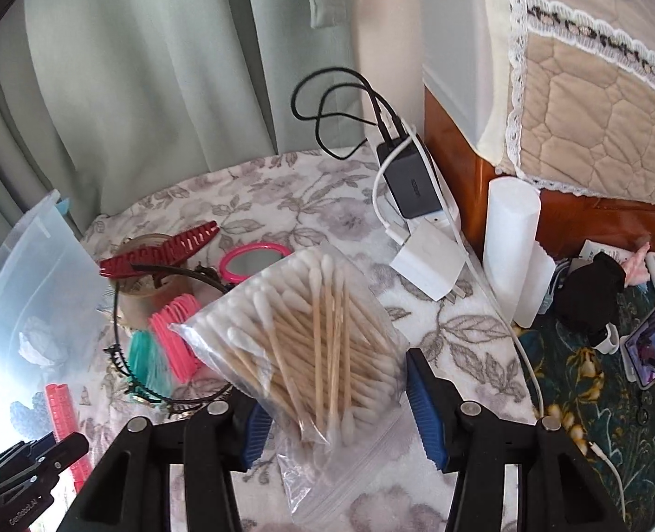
[request] what's the real distance the spot at (228,166) to the spot at (295,56)
[reply] 200mm.
[request] Which is farther away in this picture, the spot at (289,414) or the spot at (228,166)?
[reply] The spot at (228,166).
[request] What's the camera's distance to the spot at (456,317)?
[reply] 207mm.
[request] Which one is deeper in the image, the spot at (284,283) or the spot at (295,56)?
[reply] The spot at (295,56).
